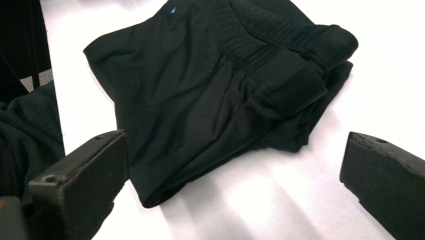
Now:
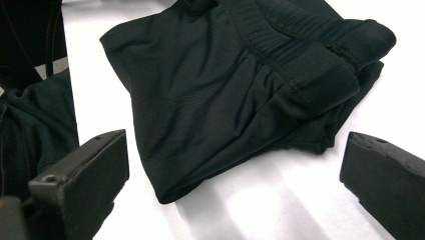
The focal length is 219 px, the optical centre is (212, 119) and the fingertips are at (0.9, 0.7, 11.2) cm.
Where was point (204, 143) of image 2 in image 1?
[184, 147]
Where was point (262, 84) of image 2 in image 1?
[237, 89]
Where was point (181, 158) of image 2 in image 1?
[162, 162]
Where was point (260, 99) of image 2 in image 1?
[235, 103]
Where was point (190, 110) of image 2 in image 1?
[172, 116]
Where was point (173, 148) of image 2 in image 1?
[155, 154]
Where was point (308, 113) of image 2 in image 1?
[281, 114]
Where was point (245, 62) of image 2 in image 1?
[222, 68]
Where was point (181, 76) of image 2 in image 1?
[163, 84]
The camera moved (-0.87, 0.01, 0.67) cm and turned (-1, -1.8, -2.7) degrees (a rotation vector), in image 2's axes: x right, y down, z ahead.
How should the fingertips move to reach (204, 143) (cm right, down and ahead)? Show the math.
Same point in image 1: (184, 147)
Lens distortion: small
Without the rotation = (184, 147) rotated by (1, 1.8, 2.7) degrees = (190, 142)
Disparity in x = 190 - 204 = -14 px
Pixels from centre = 190 - 212 = -22 px
Depth = (focal length * move right - pixels from centre * move ahead) / disparity = (219 * (-0.87) - (-22) * 0.67) / (-14) = (-190.53 - (-14.74)) / (-14) = -175.79 / (-14) = 12.6 cm
Right of the camera = (x - centre x) * depth / focal length = (204 - 212) * 12.6 / 219 = -0.5 cm
Down from the camera = (y - centre y) * depth / focal length = (143 - 119) * 12.6 / 219 = 1.4 cm
Offset = (right, down, depth) - fingertips = (-0.5, 1.4, 12.6) - (0.9, 0.7, 11.2) = (-1.4, 0.7, 1.4) cm
Is that point where the fingertips would close? maybe
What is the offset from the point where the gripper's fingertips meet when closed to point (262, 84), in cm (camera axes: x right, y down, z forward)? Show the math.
Same point in image 1: (237, 89)
Lens distortion: small
Without the rotation = (237, 89) rotated by (1, 1.8, 2.7) degrees = (246, 86)
Disparity in x = 246 - 262 = -16 px
Pixels from centre = 246 - 212 = 34 px
Depth = (focal length * move right - pixels from centre * move ahead) / disparity = (219 * (-0.87) - 34 * 0.67) / (-16) = (-190.53 - 22.78) / (-16) = -213.31 / (-16) = 13.3 cm
Right of the camera = (x - centre x) * depth / focal length = (262 - 212) * 13.3 / 219 = 3.0 cm
Down from the camera = (y - centre y) * depth / focal length = (84 - 119) * 13.3 / 219 = -2.1 cm
Offset = (right, down, depth) - fingertips = (3.0, -2.1, 13.3) - (0.9, 0.7, 11.2) = (2.1, -2.8, 2.1) cm
Is that point where the fingertips would close? no
